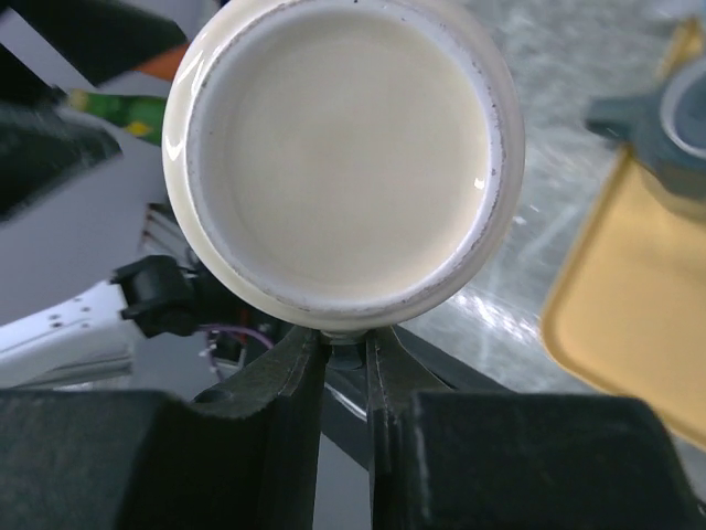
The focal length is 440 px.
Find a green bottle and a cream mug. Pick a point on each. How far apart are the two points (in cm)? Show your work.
Green bottle: pixel (138, 115), depth ≈ 54.8 cm
Cream mug: pixel (344, 137), depth ≈ 9.6 cm
Gap in the image plane ≈ 32.3 cm
Depth gap = 54.8 - 9.6 = 45.2 cm
Distance = √(gap in the image plane² + depth gap²) = √(32.3² + 45.2²) = 55.6 cm
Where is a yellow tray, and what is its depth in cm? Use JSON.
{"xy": [623, 319], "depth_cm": 30.7}
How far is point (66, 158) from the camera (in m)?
0.18
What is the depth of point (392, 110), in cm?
9.4
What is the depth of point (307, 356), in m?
0.10
